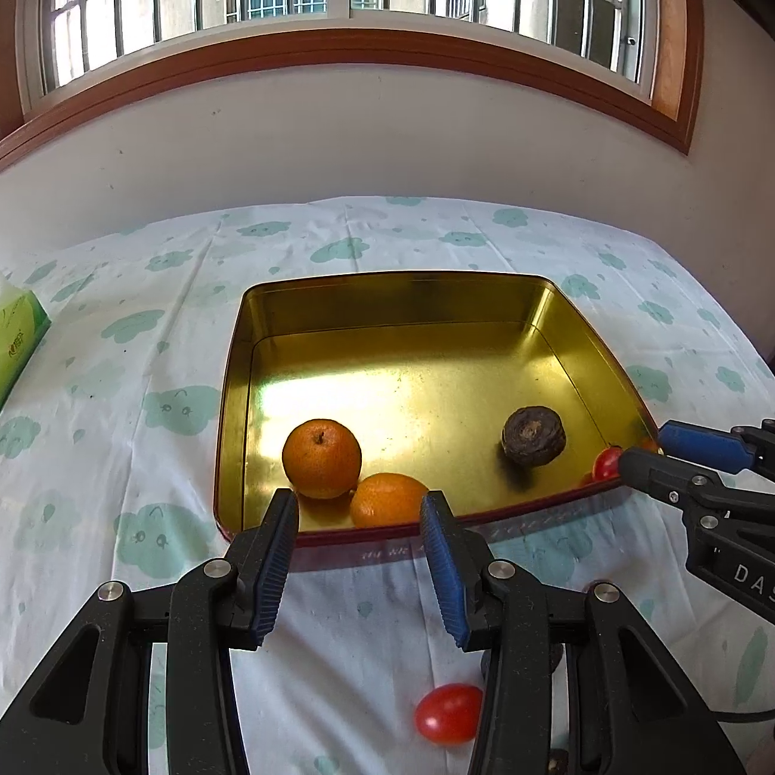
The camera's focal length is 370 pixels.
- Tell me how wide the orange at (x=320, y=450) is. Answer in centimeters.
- Best guess: 4.0 cm.
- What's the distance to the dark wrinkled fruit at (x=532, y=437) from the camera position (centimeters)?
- Looks like 19.0 cm.
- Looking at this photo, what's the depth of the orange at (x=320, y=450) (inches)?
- That's 6.9 in.
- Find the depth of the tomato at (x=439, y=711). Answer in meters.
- It's 0.105 m away.
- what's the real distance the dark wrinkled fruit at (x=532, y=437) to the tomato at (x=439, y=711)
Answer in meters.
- 0.149 m or so.
